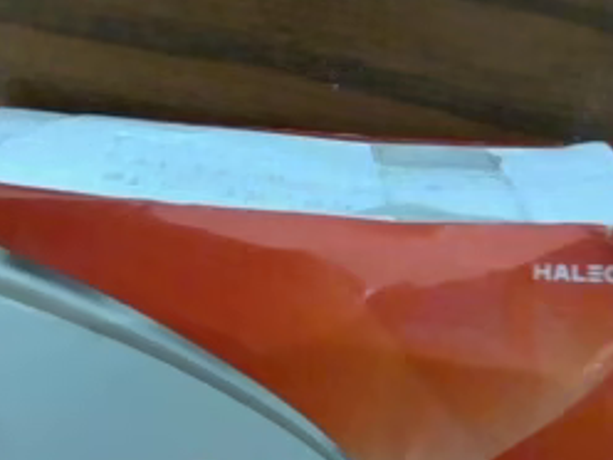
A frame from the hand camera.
The distance between the lens and pixel column 599, row 362 is 68 mm.
The camera depth at pixel column 218, row 184 is 71 mm.
The camera sees pixel column 329, row 176 at a depth of 76 mm.
The depth of pixel column 327, row 379 is 67 mm.
Measured from the camera, pixel column 490, row 260 is 66 mm away.
Measured from the camera, pixel column 564, row 179 is 82 mm away.
